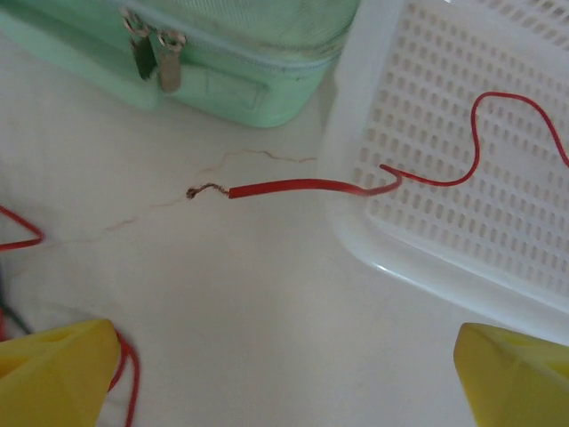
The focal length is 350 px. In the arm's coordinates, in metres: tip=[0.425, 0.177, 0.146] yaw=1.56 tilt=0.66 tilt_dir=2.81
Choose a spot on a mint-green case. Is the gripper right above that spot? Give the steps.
Mint-green case: pixel (82, 36)
Where the gripper would land: (237, 297)
Gap right in the picture ≈ -0.082 m
Gap up in the picture ≈ 0.124 m
Picture right, in the arm's axes = (cos(yaw), sin(yaw)) = (cos(1.56), sin(1.56)) = (0.011, 1.000)
Picture up, in the arm's axes = (-sin(yaw), cos(yaw)) = (-1.000, 0.011)
Move = gap right × picture right + gap up × picture up = -0.082 × (0.011, 1.000) + 0.124 × (-1.000, 0.011) = (-0.125, -0.081) m
New position = tip + move = (0.425, 0.177) + (-0.125, -0.081) = (0.300, 0.096) m
Distance to move = √((-0.125)² + (-0.081)²) = 0.149 m
Lined up (within 0.02 m)? 0.149 ≥ 0.02, so no
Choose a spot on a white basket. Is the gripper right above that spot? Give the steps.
White basket: pixel (483, 242)
Where the gripper would land: (237, 297)
Gap right in the picture ≈ 0.177 m
Gap up in the picture ≈ 0.038 m
Picture right, in the arm's axes = (cos(yaw), sin(yaw)) = (cos(1.56), sin(1.56)) = (0.011, 1.000)
Picture up, in the arm's axes = (-sin(yaw), cos(yaw)) = (-1.000, 0.011)
Move = gap right × picture right + gap up × picture up = 0.177 × (0.011, 1.000) + 0.038 × (-1.000, 0.011) = (-0.036, 0.177) m
New position = tip + move = (0.425, 0.177) + (-0.036, 0.177) = (0.389, 0.354) m
Distance to move = √((-0.036)² + 0.177²) = 0.181 m
Lined up (within 0.02 m)? 0.181 ≥ 0.02, so no
